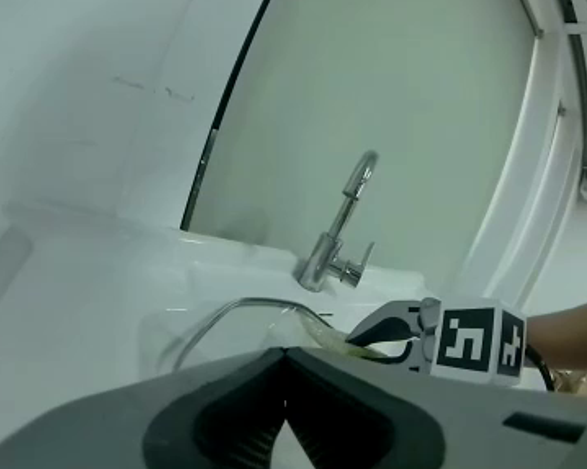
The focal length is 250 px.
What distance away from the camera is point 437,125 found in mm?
786

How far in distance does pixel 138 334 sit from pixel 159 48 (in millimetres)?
364

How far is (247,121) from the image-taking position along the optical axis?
49.7cm

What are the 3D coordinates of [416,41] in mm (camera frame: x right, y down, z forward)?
(398, -609, 623)

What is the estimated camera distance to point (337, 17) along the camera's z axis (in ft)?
1.619

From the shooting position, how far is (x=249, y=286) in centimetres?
39.6

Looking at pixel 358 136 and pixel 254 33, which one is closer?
pixel 254 33

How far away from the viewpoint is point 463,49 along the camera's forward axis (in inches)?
29.09

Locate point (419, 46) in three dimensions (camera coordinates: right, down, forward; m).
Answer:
(0.413, -0.601, 0.635)

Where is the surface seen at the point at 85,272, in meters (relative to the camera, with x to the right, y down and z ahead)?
(-0.266, 0.050, 0.257)

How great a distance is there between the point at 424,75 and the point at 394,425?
944 millimetres

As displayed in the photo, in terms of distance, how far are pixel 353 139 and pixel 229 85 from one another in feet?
1.156

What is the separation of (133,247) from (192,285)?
103 millimetres

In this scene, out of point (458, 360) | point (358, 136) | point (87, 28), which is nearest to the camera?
point (458, 360)

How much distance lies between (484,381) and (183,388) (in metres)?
0.208

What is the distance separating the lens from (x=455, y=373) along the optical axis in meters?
0.173

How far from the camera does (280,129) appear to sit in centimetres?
53.6

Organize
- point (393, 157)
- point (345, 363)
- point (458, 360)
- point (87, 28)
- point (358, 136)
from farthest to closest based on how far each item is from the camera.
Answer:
point (393, 157)
point (358, 136)
point (87, 28)
point (458, 360)
point (345, 363)

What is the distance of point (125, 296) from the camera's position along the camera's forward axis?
25.9cm

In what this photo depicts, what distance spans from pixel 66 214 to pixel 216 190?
300 millimetres

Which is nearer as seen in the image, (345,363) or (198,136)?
(345,363)

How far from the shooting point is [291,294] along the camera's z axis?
43.0 cm
